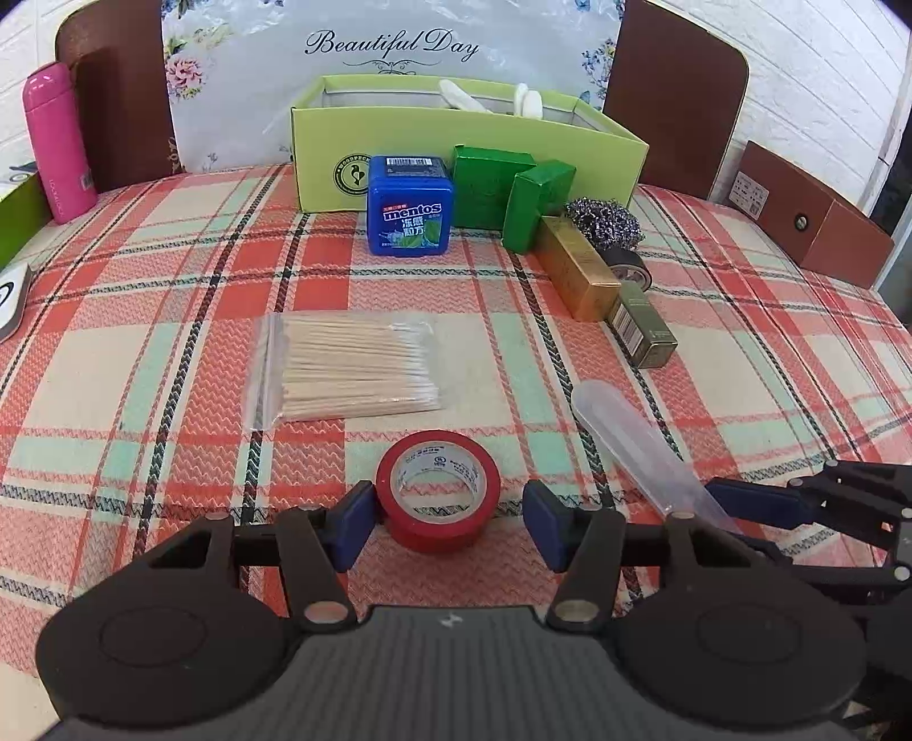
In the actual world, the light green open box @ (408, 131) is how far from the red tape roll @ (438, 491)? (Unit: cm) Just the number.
24.2

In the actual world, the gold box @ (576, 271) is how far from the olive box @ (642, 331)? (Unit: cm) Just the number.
5.5

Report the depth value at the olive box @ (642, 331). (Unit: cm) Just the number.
22.7

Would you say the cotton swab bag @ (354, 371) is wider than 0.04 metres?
Yes.

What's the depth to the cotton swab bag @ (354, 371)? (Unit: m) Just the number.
0.209

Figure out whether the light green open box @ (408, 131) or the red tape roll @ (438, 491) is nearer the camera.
red tape roll

